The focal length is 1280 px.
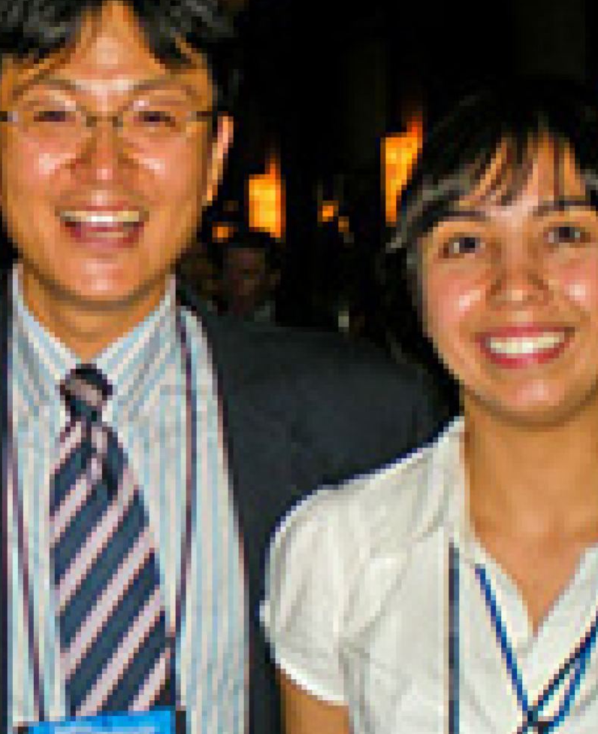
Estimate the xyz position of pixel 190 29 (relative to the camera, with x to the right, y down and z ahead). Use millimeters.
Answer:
(-127, -394, 1507)

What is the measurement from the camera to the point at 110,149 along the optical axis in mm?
1441

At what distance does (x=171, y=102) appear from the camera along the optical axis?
4.84ft

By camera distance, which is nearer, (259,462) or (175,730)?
(175,730)

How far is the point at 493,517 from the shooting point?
141cm

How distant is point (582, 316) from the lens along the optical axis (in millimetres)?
1278

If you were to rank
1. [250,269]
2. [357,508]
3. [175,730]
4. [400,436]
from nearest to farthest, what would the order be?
[175,730]
[357,508]
[400,436]
[250,269]

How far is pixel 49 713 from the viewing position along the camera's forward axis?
1386mm

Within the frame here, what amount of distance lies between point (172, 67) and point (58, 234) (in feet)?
0.76

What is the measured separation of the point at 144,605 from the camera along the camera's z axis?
4.64 feet

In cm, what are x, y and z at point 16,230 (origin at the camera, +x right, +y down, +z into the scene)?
(-33, -16, 149)

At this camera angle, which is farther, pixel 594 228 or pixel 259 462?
pixel 259 462

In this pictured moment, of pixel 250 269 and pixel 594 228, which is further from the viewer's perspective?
pixel 250 269

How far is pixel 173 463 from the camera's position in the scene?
5.03 ft

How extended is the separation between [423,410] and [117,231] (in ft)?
1.63

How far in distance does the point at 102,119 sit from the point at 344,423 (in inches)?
19.7

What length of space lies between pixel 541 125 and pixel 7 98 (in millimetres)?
601

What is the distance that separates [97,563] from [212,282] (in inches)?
186

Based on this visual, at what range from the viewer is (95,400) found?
4.93 feet

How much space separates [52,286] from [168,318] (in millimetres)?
185

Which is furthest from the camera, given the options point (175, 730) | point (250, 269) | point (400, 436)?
point (250, 269)

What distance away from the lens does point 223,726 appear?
1475 millimetres

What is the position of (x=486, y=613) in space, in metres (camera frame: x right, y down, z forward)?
(0.20, 0.26, 1.33)
